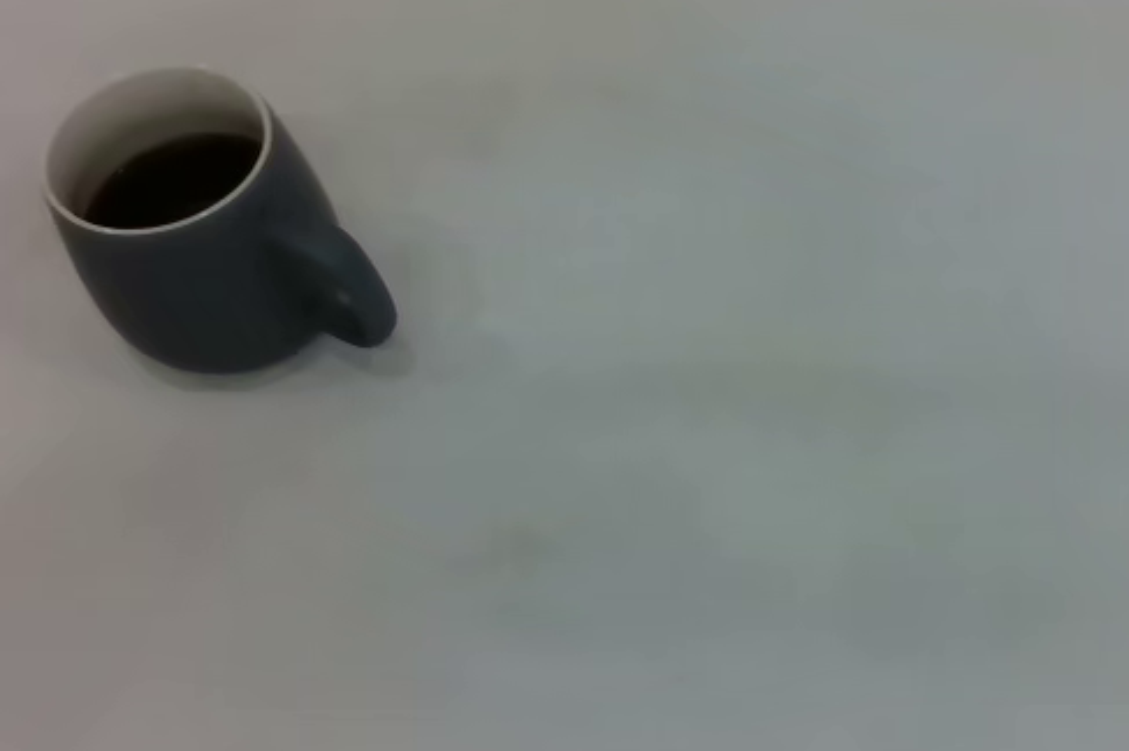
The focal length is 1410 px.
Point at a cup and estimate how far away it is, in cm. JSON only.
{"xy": [209, 246], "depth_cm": 50.3}
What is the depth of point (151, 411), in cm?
55.8
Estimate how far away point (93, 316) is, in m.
0.58
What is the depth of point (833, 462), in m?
0.55
